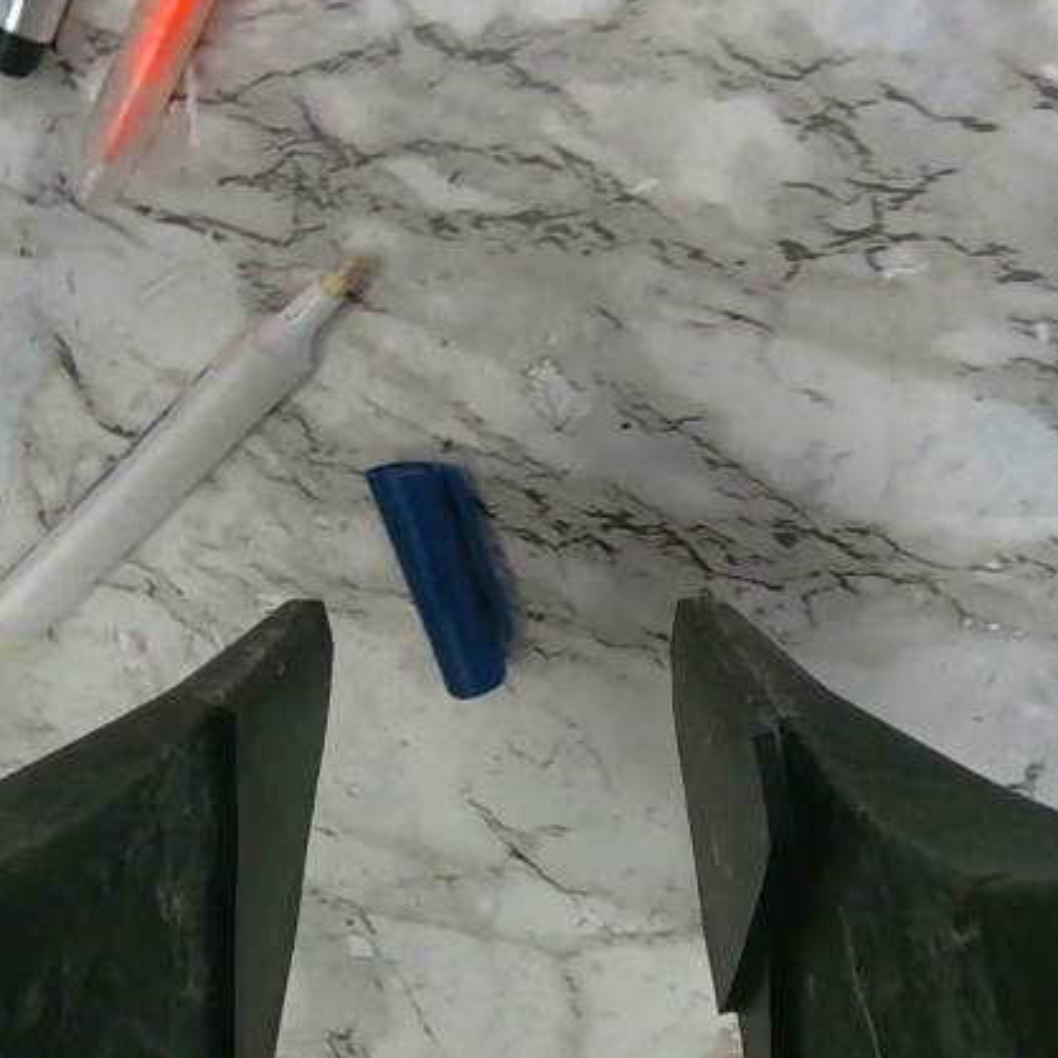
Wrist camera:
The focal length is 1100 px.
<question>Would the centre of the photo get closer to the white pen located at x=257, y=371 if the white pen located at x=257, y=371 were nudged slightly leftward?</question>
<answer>no</answer>
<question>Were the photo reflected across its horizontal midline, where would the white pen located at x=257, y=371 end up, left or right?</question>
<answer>left</answer>
